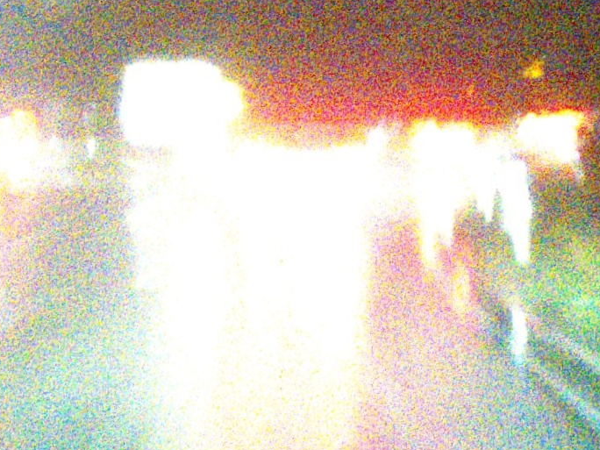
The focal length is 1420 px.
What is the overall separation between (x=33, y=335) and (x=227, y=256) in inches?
1246

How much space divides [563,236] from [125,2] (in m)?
23.8

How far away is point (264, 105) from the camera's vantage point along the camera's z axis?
4216 centimetres

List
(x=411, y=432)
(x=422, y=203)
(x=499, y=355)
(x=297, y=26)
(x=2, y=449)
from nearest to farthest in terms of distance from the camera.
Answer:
(x=2, y=449)
(x=411, y=432)
(x=499, y=355)
(x=297, y=26)
(x=422, y=203)

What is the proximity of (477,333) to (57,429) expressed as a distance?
190 inches

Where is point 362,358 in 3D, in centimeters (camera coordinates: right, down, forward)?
(44, 88, 1000)

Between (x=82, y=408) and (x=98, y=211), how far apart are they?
34.0 m

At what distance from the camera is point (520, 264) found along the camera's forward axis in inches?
639

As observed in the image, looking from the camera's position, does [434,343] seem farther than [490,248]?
No

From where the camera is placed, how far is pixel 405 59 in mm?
70497

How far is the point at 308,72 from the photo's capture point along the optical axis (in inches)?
1653

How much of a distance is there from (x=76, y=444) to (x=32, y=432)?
35 cm

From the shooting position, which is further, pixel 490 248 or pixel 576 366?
pixel 490 248

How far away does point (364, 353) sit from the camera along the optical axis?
33.1 feet

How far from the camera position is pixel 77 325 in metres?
11.1

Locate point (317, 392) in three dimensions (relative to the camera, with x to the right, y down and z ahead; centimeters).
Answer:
(10, 94, 848)

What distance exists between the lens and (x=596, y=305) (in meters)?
12.8

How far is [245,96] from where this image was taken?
42.0 m

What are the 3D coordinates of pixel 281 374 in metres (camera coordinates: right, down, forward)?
(-0.13, 0.93, 9.41)

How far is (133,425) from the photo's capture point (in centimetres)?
751

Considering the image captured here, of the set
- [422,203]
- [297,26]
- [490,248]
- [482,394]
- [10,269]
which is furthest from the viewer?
[422,203]

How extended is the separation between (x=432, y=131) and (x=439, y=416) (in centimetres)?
4049

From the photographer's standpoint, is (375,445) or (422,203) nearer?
(375,445)
